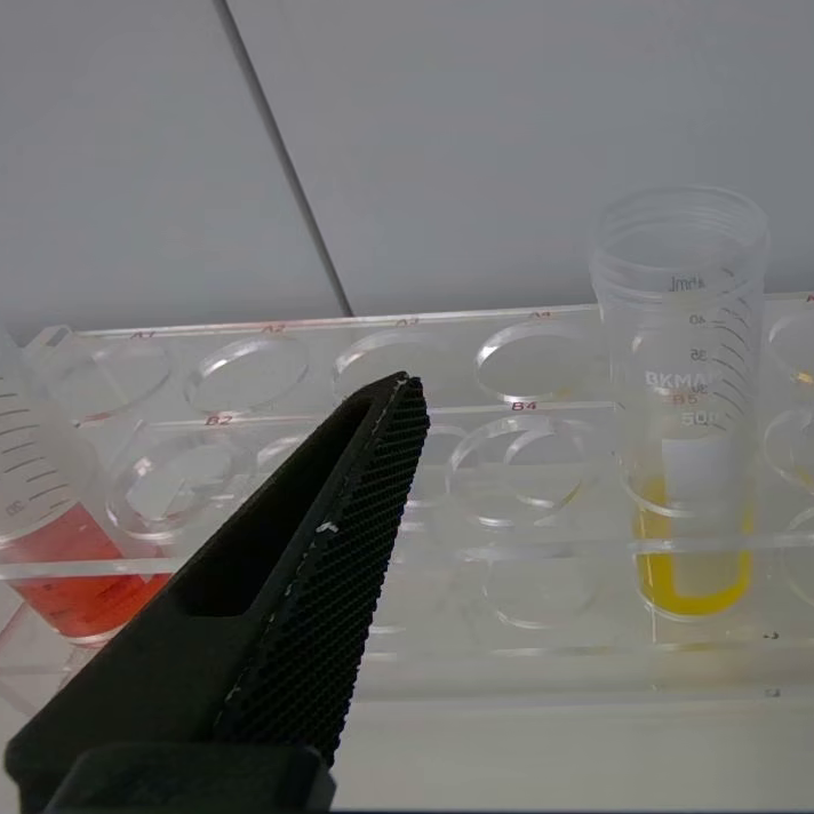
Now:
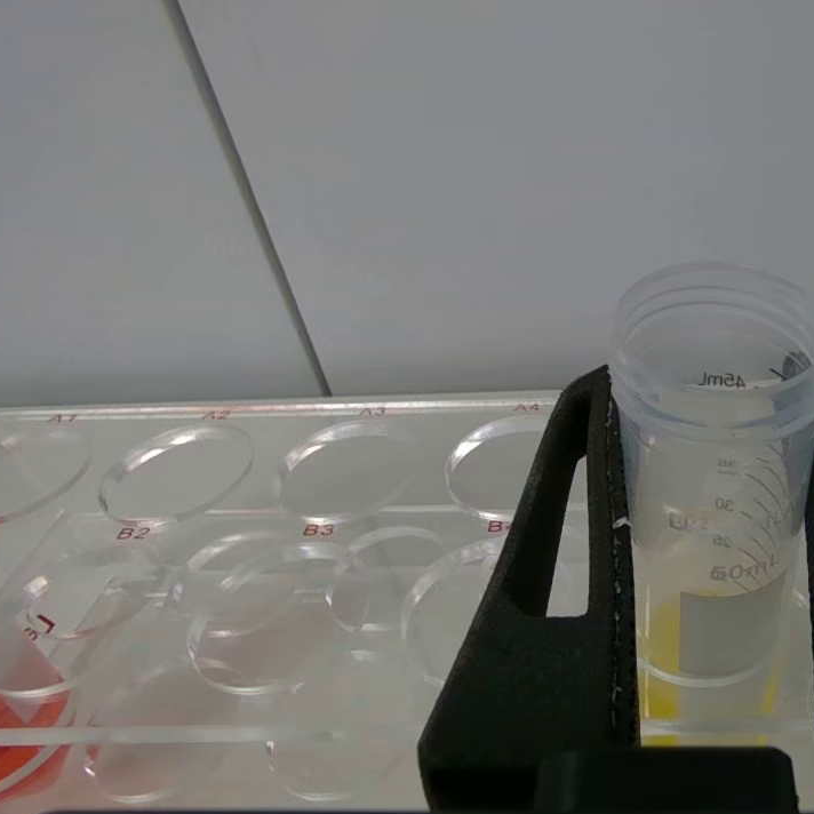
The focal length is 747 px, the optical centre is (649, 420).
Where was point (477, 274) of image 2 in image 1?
[495, 196]
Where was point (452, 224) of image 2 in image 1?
[472, 149]
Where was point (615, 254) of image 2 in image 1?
[621, 175]
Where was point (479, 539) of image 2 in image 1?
[503, 416]
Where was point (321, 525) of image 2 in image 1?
hidden
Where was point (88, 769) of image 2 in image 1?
hidden
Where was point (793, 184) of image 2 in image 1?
[783, 108]
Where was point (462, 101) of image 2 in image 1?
[480, 32]
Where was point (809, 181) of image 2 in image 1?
[798, 104]
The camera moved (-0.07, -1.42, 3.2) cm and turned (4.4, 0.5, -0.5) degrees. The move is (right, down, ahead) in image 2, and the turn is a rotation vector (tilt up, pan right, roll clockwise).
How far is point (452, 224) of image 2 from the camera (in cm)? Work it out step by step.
Same point in image 1: (472, 149)
Lens distortion: small
Without the rotation = (472, 149) rotated by (-4.4, -0.5, 0.5) degrees = (472, 210)
Parallax in x = 472 − 452 = 20 px
Pixels from centre = 472 − 649 = -177 px
Depth = (focal length × move right − pixels from centre × move ahead) ÷ parallax = (747 × (-0.07) − (-177) × 3.2) ÷ 20 = (-52.29 − (-566.4)) ÷ 20 = 514.11 ÷ 20 = 25.7 cm
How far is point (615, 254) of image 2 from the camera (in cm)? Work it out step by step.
Same point in image 1: (621, 175)
Lens distortion: small
Without the rotation = (621, 175) rotated by (-4.4, -0.5, 0.5) degrees = (617, 237)
Parallax in y = 237 − 254 = -17 px
Pixels from centre = 237 − 420 = -183 px
Depth = (focal length × move down − pixels from centre × move ahead) ÷ parallax = (747 × (-1.42) − (-183) × 3.2) ÷ (-17) = (-1060.74 − (-585.6)) ÷ (-17) = -475.14 ÷ (-17) = 27.9 cm
